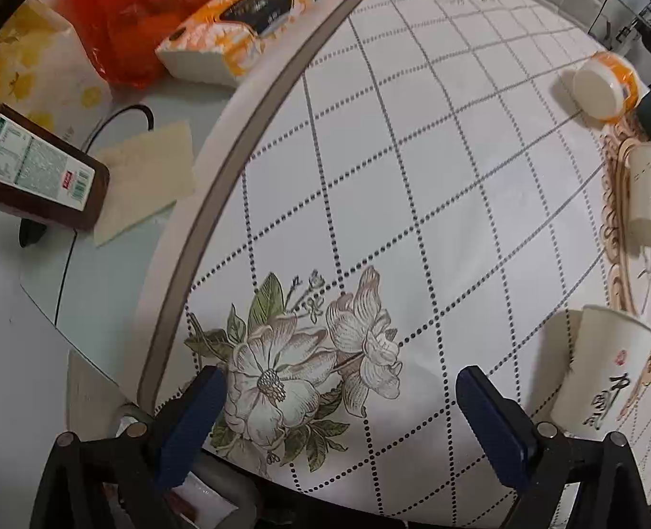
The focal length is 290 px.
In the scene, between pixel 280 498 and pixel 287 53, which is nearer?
pixel 287 53

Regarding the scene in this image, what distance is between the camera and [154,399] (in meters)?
0.19

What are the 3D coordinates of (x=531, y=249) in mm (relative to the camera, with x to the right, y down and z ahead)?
(153, -13, 180)

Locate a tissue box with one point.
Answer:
(237, 26)

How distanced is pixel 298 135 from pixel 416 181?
95 mm

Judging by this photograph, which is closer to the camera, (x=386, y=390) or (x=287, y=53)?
(x=386, y=390)

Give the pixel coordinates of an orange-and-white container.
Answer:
(605, 84)

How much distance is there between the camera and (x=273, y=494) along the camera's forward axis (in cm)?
49.1

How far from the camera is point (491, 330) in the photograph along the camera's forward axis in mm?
175

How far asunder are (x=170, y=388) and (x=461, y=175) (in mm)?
275

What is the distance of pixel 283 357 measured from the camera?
18.6 cm

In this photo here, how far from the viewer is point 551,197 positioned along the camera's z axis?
0.603 feet

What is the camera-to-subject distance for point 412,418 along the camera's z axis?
0.17 m

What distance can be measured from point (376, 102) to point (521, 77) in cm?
17.1

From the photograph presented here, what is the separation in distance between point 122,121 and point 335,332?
0.32m

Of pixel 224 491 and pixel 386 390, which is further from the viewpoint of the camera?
pixel 224 491

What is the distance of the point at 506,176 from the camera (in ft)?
0.62

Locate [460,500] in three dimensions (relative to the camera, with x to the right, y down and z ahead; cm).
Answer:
(10.3, 18.3, 15.4)

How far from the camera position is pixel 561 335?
16.7cm
